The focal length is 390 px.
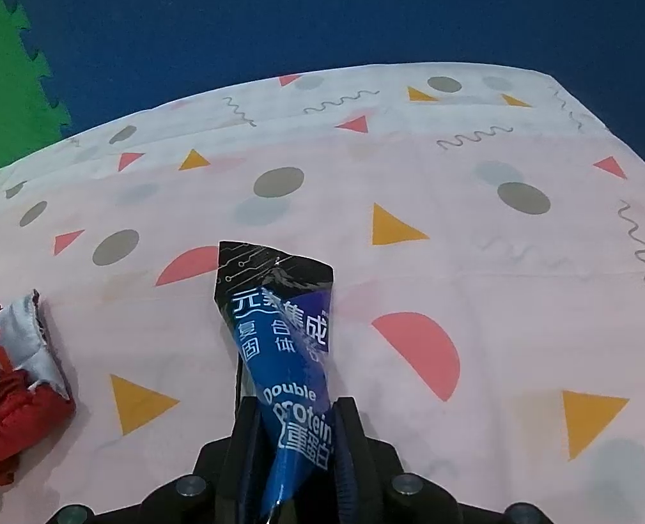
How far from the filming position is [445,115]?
276 mm

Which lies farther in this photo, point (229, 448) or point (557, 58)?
point (557, 58)

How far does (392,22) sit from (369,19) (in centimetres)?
2.4

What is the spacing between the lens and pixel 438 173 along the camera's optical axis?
21.7cm

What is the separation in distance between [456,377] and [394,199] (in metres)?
0.10

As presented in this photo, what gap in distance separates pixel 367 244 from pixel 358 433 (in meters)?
0.10

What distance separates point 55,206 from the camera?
0.874ft

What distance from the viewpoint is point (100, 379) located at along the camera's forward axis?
140 mm

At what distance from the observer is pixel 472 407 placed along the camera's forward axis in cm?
11.6

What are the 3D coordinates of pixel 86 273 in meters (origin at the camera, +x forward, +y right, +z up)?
(0.194, -0.132, -0.003)

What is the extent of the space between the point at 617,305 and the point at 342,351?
0.12 metres

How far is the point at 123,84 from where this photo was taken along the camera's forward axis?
37.0 cm

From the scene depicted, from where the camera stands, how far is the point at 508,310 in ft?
0.47

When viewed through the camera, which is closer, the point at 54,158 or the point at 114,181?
the point at 114,181

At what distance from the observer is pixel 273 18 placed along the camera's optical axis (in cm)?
33.8

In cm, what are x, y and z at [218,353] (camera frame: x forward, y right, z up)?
(14.4, -4.0, -3.5)

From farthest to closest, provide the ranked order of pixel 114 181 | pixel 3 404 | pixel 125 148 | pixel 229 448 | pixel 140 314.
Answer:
pixel 125 148, pixel 114 181, pixel 140 314, pixel 3 404, pixel 229 448

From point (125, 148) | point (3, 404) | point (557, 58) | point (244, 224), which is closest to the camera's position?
point (3, 404)

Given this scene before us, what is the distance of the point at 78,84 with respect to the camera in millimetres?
364

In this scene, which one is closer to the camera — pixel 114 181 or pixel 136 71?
pixel 114 181

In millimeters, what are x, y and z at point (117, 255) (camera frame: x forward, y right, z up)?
(200, -114, 6)

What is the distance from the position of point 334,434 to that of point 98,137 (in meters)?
0.40

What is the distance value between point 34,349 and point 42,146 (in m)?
0.41
